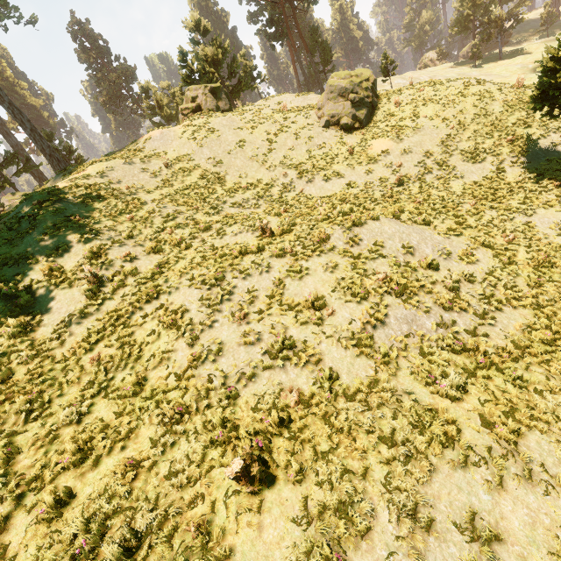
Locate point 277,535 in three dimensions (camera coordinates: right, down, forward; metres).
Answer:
(-0.05, 4.01, 4.41)

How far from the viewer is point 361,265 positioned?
10.0 m

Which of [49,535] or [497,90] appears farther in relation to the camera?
[497,90]

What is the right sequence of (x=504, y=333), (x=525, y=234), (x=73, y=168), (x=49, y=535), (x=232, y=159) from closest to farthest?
(x=49, y=535) < (x=504, y=333) < (x=525, y=234) < (x=232, y=159) < (x=73, y=168)

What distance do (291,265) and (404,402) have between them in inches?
223

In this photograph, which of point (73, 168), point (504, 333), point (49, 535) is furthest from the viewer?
point (73, 168)

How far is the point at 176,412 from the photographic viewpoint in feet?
21.3

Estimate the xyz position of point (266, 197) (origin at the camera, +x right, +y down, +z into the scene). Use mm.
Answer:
(-814, -4965, 16812)

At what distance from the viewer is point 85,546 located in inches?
175

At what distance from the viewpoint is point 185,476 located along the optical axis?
17.2ft

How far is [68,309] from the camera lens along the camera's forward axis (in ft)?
30.7

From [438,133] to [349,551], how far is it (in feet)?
72.8

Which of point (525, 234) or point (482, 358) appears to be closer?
point (482, 358)

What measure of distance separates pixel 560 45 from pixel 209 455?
2054 cm

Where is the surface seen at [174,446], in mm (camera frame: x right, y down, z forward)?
(-2198, 3456, 5836)

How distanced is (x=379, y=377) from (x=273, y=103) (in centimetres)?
2570

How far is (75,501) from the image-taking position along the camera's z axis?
5105mm

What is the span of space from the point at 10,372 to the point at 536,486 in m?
12.1

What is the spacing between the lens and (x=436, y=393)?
21.2 ft

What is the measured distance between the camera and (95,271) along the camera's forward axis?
393 inches

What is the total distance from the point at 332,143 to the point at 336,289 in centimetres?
1492

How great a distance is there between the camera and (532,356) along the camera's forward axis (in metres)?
7.58

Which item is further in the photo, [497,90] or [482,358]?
[497,90]
